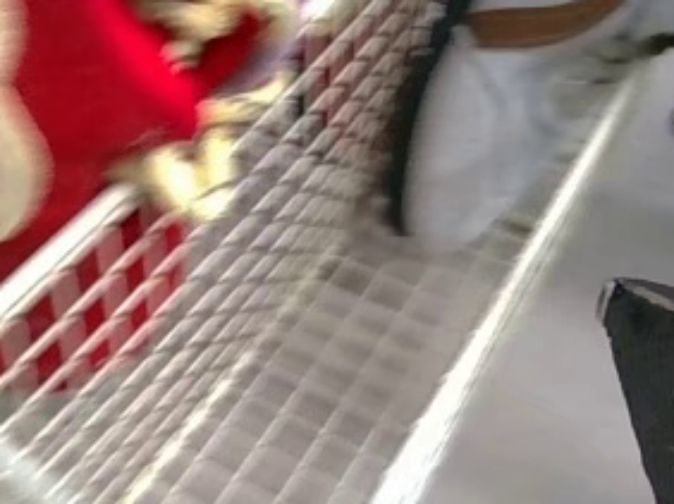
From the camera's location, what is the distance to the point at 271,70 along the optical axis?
0.17m

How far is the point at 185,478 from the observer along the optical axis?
274 mm

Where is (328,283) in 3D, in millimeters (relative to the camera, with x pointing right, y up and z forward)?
(-4, -10, 333)

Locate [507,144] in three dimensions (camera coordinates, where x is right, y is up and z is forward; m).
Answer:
(0.050, 0.033, 0.296)

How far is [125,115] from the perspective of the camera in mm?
146

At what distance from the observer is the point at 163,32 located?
0.15 metres

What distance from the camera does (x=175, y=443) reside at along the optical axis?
0.922 feet

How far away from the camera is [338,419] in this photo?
29.5 cm

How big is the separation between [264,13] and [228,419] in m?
0.16

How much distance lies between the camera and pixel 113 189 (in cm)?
16.5

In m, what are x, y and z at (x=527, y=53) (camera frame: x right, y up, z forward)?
(0.052, 0.056, 0.272)

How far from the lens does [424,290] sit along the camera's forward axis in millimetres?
336

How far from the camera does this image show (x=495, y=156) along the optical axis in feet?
0.98
